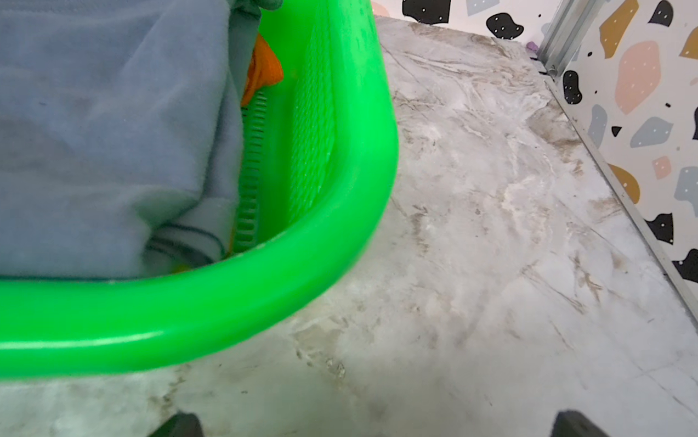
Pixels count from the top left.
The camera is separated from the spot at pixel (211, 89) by 0.14 m.
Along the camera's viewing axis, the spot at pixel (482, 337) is 0.18 m out.
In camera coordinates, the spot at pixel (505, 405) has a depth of 0.16 m.
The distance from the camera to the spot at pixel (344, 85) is 0.13 m.
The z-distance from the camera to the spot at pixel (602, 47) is 0.39 m.
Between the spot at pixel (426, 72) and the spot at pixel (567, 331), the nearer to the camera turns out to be the spot at pixel (567, 331).
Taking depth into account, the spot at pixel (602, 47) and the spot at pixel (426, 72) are 0.22 m apart.
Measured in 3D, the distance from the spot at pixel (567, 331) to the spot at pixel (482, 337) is 0.05 m.
